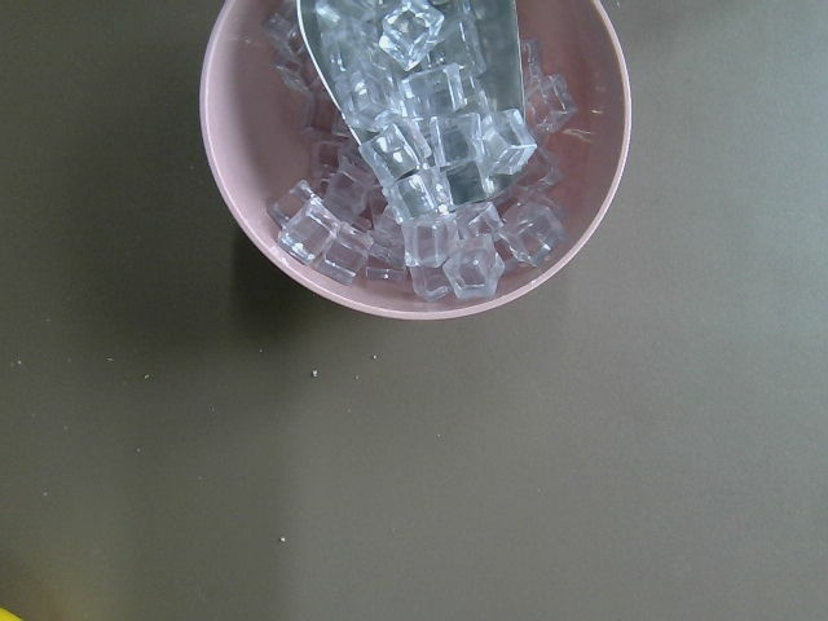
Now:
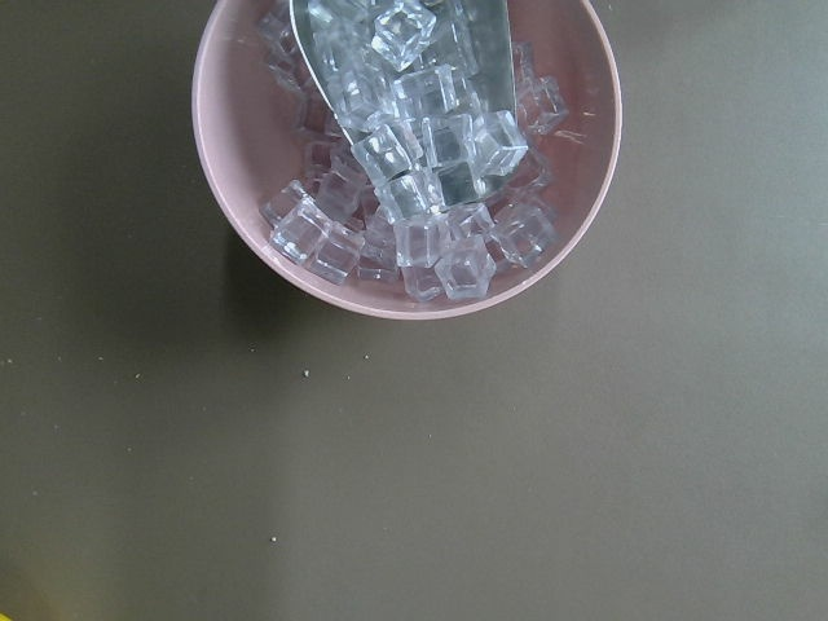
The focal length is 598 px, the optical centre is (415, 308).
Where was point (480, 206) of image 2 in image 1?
[488, 205]
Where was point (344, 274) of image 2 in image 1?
[353, 274]
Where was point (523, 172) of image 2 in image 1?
[531, 171]
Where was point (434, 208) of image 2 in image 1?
[442, 208]
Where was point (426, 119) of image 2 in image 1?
[434, 118]
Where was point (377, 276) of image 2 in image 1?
[385, 276]
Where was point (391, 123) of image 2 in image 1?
[399, 122]
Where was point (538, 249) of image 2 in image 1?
[547, 248]
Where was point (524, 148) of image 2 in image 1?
[533, 146]
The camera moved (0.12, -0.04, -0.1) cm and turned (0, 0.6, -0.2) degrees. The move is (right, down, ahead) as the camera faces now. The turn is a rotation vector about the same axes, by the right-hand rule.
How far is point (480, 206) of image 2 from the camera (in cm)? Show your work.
In image 1: (488, 205)
Lens distortion: small
Without the rotation = (488, 205) rotated by (0, -0.6, 0.2) degrees = (482, 205)
Parallax in x = 482 - 480 = 2 px, too small to triangulate
Depth ~ 30.1 cm
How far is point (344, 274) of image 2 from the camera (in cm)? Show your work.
In image 1: (353, 274)
Lens distortion: small
Without the rotation = (353, 274) rotated by (0, -0.6, 0.2) degrees = (347, 274)
Parallax in x = 347 - 344 = 3 px, too small to triangulate
Depth ~ 31.1 cm
